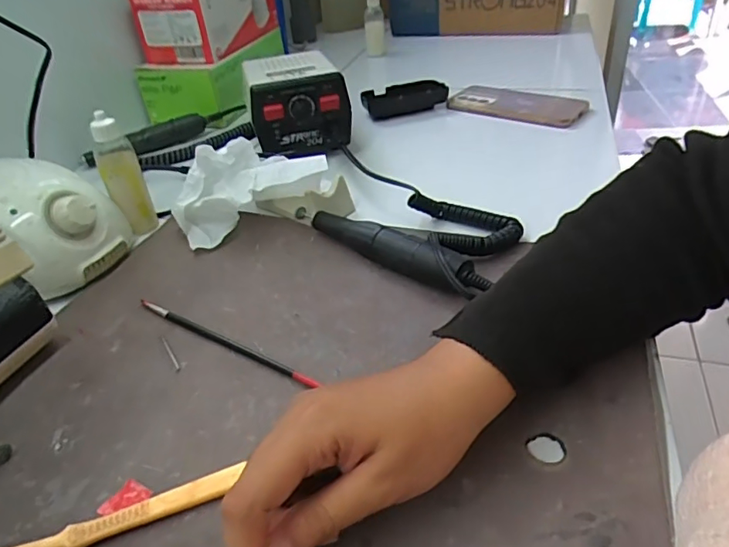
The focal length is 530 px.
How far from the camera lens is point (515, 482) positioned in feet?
0.830

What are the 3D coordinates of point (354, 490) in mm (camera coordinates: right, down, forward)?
(-4, 87, 211)

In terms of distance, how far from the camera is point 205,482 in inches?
10.10

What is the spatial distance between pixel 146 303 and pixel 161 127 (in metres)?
0.307

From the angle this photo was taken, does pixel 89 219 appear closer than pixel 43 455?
No

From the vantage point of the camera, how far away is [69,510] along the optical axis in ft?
0.842

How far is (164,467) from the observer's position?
10.76 inches

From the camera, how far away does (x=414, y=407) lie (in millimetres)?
223

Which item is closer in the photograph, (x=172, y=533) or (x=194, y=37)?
(x=172, y=533)

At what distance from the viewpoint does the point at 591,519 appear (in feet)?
0.774

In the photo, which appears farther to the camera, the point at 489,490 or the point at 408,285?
the point at 408,285

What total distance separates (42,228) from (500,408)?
0.338 m

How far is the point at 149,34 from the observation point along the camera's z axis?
0.636 metres

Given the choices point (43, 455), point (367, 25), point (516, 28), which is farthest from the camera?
point (516, 28)

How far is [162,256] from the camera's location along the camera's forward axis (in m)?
0.438

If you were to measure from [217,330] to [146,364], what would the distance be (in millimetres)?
48

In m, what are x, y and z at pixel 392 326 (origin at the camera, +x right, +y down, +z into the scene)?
(0.019, 0.035, 0.347)

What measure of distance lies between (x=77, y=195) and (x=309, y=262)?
7.18 inches

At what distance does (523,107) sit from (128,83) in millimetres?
490

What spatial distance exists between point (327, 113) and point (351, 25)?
602 millimetres

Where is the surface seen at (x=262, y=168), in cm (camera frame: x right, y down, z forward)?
(-8.4, -8.6, 43.6)

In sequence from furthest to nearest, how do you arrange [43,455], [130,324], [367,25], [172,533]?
[367,25]
[130,324]
[43,455]
[172,533]

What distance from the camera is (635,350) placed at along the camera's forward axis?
11.72 inches
